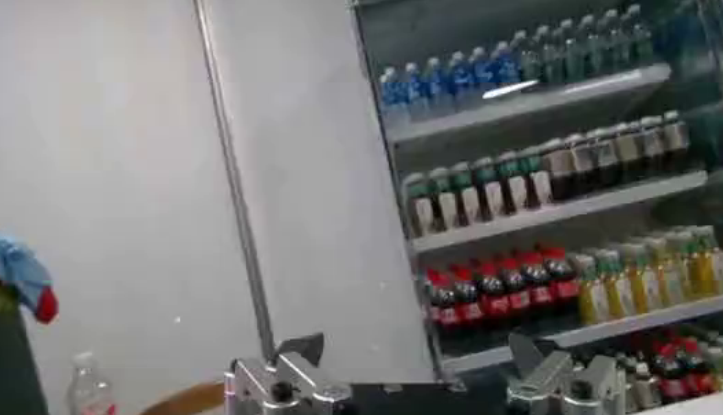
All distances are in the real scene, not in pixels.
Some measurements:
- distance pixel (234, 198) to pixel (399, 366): 0.98m.
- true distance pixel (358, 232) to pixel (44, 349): 1.41m.
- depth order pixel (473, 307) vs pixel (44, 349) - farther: Pixel (44, 349).
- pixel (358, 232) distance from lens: 1.89m.
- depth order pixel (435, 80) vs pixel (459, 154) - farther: Pixel (459, 154).
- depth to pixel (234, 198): 1.95m.
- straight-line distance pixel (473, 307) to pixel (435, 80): 0.69m.
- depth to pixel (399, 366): 1.81m.
